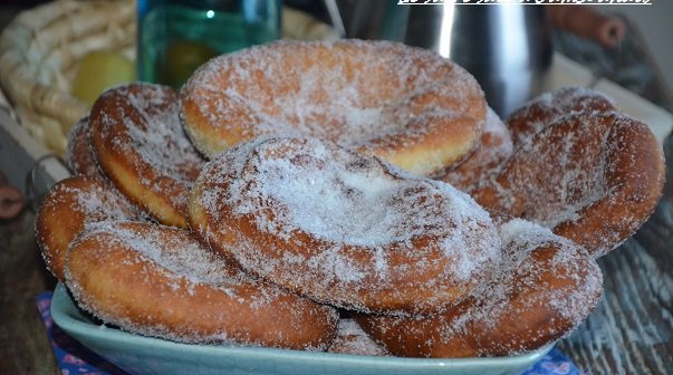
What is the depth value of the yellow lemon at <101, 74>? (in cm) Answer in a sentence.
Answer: The yellow lemon at <101, 74> has a depth from the camera of 76.0 cm.
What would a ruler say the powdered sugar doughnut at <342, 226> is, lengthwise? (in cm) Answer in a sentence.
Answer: The longest measurement of the powdered sugar doughnut at <342, 226> is around 10.5 cm.
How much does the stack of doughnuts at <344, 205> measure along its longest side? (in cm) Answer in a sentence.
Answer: At full length, the stack of doughnuts at <344, 205> measures close to 21.9 cm.
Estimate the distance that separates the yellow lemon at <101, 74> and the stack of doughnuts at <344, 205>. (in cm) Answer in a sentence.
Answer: A string stretched from the yellow lemon at <101, 74> to the stack of doughnuts at <344, 205> would measure 31.7 cm.
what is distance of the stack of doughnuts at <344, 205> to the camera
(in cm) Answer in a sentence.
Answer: Along the camera's viewing axis, the stack of doughnuts at <344, 205> is 48.1 cm out.
